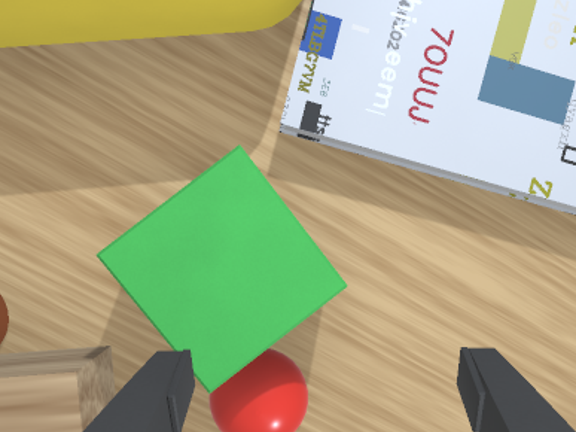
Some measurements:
the ball seen at 261,401 range from camera - 0.210 m.
distance from the cube seen at 18,419 to the book seen at 563,63 - 0.247 m.
depth reading for the cube seen at 18,419 - 0.200 m.
camera-to-book seen at 563,63 distance - 0.237 m.
